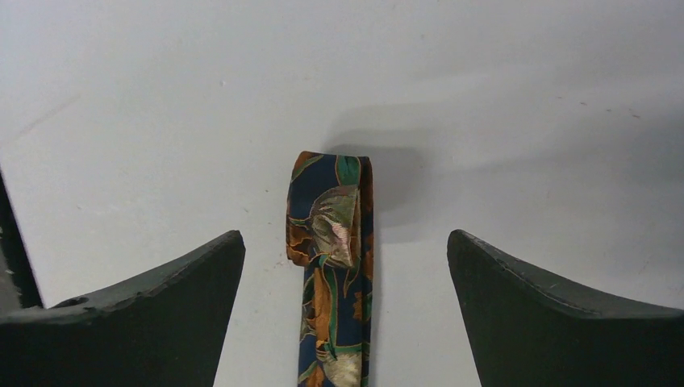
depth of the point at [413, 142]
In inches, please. Around 9 in
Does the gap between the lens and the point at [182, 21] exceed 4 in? Yep
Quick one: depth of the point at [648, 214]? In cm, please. Around 22 cm
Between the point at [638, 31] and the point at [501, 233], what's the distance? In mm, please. Around 139 mm
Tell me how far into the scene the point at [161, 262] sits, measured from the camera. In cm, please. Around 25 cm
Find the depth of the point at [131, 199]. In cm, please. Around 24 cm
